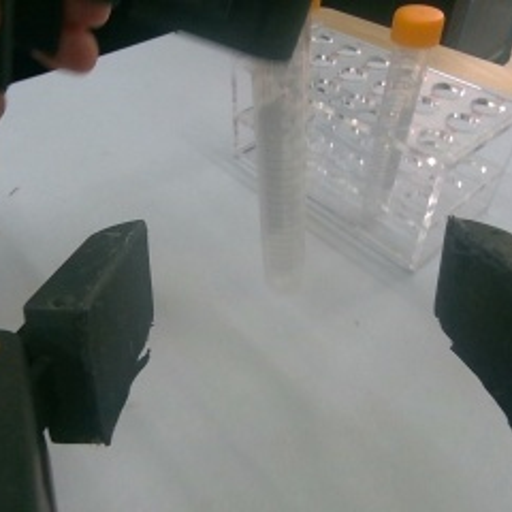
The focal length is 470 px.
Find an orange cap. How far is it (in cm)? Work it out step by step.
Pixel: (417, 24)
Opposite edges: (394, 23), (442, 28)
Apparent size = sqrt((442 - 394)^2 + (28 - 23)^2) = 48 px
Actual size: about 2.0 cm
Depth = focal length * actual size / apparent size = 470 * 2.0 / 48 = 19.6 cm
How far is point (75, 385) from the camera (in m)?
0.07
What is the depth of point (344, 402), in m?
0.20
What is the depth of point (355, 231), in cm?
27.8
